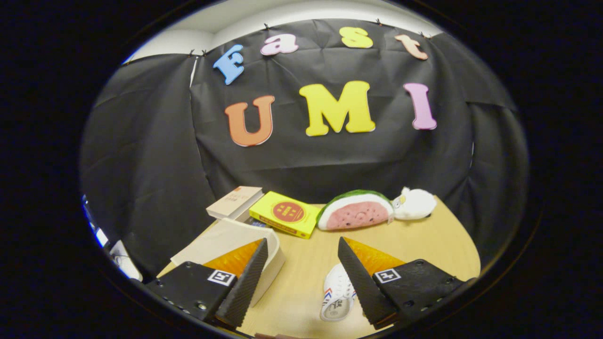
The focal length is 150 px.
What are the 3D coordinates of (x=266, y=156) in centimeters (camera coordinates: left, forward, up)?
(21.6, 80.7, 10.4)

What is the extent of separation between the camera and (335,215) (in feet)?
1.66

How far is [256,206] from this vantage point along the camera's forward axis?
0.55 metres

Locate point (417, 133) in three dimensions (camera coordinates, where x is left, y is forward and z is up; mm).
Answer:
(-573, 596, 231)

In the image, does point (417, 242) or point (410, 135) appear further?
point (410, 135)

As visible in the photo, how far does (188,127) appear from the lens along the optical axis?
74.8 cm

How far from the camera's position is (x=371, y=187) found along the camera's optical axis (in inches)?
28.99

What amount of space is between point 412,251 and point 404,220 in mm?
191

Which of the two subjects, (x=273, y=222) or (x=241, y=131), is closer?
(x=273, y=222)

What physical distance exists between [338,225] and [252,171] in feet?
1.92

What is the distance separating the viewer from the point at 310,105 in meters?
0.69

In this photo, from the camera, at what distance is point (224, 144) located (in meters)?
0.82

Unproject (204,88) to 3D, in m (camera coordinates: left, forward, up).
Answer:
(0.723, 0.722, 0.697)

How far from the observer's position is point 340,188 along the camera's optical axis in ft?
2.53

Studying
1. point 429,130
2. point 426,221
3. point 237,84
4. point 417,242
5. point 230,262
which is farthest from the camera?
point 237,84

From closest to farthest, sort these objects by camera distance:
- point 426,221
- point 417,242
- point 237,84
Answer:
1. point 417,242
2. point 426,221
3. point 237,84

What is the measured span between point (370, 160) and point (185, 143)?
1111 millimetres

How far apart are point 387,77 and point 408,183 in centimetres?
66.9

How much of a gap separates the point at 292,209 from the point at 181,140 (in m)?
0.86

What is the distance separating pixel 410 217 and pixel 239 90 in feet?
3.76

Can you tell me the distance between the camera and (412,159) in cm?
64.6

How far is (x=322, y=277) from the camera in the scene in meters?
0.31

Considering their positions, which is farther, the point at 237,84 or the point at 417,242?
the point at 237,84
